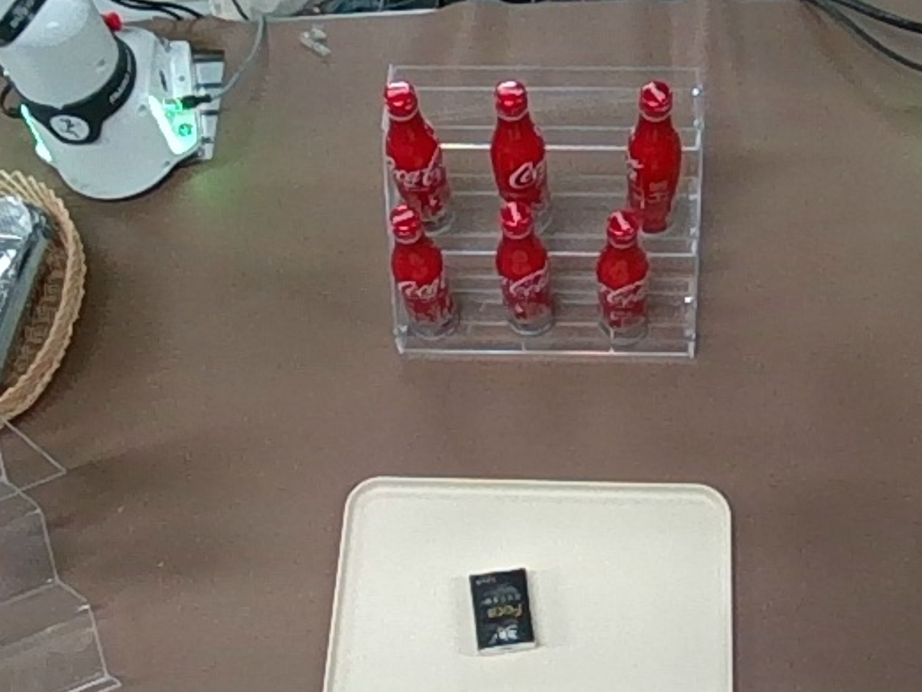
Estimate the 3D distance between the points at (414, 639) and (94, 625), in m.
0.31
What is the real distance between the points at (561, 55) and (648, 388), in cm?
43.2
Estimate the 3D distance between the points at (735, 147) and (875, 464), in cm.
39.1
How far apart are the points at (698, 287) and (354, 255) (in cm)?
36.9
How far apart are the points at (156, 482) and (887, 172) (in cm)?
83.0
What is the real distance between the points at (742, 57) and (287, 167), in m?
0.52
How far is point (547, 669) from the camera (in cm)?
106.6
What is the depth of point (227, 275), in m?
1.25
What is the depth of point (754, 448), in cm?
114.4
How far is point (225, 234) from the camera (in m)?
1.27
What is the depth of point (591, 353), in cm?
119.3
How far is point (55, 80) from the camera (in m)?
1.14
